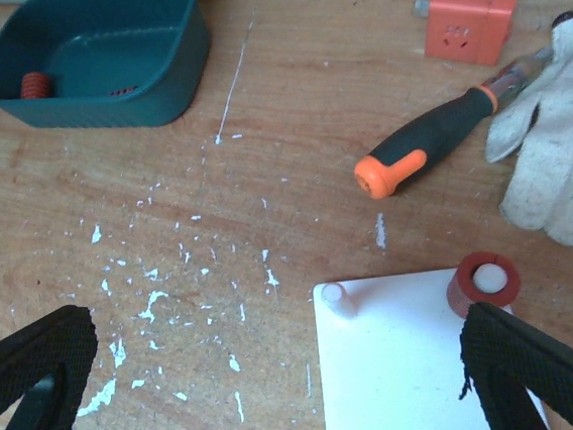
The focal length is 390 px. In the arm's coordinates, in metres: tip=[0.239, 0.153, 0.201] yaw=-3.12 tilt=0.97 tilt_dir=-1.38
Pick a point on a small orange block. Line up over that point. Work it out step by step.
Small orange block: at (473, 1)
Where the gripper would land: (348, 363)
Gap right in the image ≈ 0.117 m
Gap up in the image ≈ 0.241 m
Image right, in the arm's axes = (cos(yaw), sin(yaw)) = (cos(-3.12), sin(-3.12)) = (-1.000, -0.022)
Image up, in the arm's axes = (-sin(yaw), cos(yaw)) = (0.022, -1.000)
Move = gap right × image right + gap up × image up = 0.117 × (-1.000, -0.022) + 0.241 × (0.022, -1.000) = (-0.112, -0.244) m
New position = tip + move = (0.239, 0.153) + (-0.112, -0.244) = (0.127, -0.091) m
Length of the move = √((-0.112)² + (-0.244)²) = 0.268 m
Lined up before moving (within 0.02 m)? 0.268 ≥ 0.02, so no
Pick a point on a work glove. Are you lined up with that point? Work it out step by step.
Work glove: at (552, 196)
Where the gripper would land: (348, 363)
Gap right in the image ≈ 0.141 m
Gap up in the image ≈ 0.097 m
Image right, in the arm's axes = (cos(yaw), sin(yaw)) = (cos(-3.12), sin(-3.12)) = (-1.000, -0.022)
Image up, in the arm's axes = (-sin(yaw), cos(yaw)) = (0.022, -1.000)
Move = gap right × image right + gap up × image up = 0.141 × (-1.000, -0.022) + 0.097 × (0.022, -1.000) = (-0.139, -0.100) m
New position = tip + move = (0.239, 0.153) + (-0.139, -0.100) = (0.100, 0.053) m
Length of the move = √((-0.139)² + (-0.100)²) = 0.171 m
Lined up (within 0.02 m)? 0.171 ≥ 0.02, so no
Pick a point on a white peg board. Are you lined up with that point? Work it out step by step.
White peg board: at (390, 360)
Where the gripper would land: (348, 363)
Gap right in the image ≈ 0.027 m
Gap up in the image ≈ 0.000 m
Image right, in the arm's axes = (cos(yaw), sin(yaw)) = (cos(-3.12), sin(-3.12)) = (-1.000, -0.022)
Image up, in the arm's axes = (-sin(yaw), cos(yaw)) = (0.022, -1.000)
Move = gap right × image right + gap up × image up = 0.027 × (-1.000, -0.022) + 0.000 × (0.022, -1.000) = (-0.027, -0.001) m
New position = tip + move = (0.239, 0.153) + (-0.027, -0.001) = (0.212, 0.152) m
Length of the move = √((-0.027)² + (-0.001)²) = 0.027 m
Lined up (within 0.02 m)? 0.027 ≥ 0.02, so no
